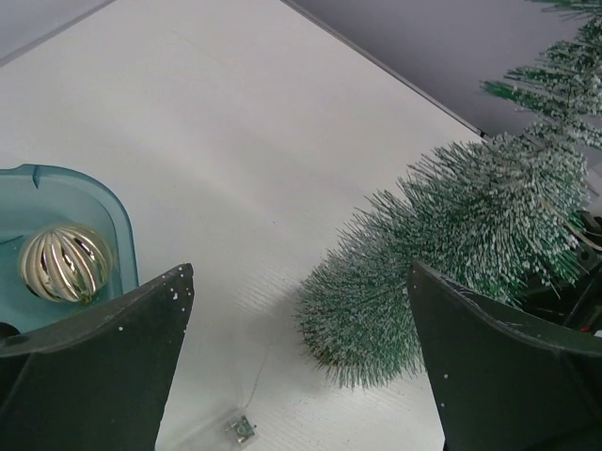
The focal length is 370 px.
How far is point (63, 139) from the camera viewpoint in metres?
0.44

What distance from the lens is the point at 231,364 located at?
395 millimetres

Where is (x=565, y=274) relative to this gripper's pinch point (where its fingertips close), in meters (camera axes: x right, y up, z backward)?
(0.216, -0.020, -0.148)

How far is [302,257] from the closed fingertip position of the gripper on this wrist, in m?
0.33

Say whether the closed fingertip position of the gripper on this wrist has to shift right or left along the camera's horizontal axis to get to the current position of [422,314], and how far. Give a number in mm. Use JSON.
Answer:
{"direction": "right", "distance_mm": 44}

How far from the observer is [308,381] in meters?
0.41

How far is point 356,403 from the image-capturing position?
1.381 ft

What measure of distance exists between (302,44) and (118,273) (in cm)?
51.9

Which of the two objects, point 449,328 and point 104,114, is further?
point 104,114

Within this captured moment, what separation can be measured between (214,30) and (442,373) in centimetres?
63.9

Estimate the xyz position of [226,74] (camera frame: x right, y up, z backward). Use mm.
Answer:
(-121, 238, -566)

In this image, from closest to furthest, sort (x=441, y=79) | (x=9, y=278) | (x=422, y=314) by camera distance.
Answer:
1. (x=422, y=314)
2. (x=9, y=278)
3. (x=441, y=79)

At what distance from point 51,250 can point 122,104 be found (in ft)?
0.82

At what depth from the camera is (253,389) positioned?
0.39 metres

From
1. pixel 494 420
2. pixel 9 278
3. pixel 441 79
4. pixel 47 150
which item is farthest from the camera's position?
pixel 441 79

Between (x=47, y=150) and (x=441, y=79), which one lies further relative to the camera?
(x=441, y=79)

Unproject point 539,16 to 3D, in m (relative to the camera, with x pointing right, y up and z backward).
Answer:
(0.389, 0.351, -0.602)

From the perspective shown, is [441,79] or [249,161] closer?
[249,161]

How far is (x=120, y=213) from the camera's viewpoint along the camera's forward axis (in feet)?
1.12

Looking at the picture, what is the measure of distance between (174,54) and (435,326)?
57.2 cm

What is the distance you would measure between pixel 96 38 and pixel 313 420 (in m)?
0.58

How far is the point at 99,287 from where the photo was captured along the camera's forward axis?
1.153ft

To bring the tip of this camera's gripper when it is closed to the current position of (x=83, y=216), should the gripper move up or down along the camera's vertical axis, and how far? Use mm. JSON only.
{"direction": "up", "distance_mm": 29}

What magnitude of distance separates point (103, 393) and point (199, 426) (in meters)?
0.32

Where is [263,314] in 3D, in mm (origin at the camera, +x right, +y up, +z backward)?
(-47, -101, -429)

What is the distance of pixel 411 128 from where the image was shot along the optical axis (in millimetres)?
658

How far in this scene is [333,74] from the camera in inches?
25.51
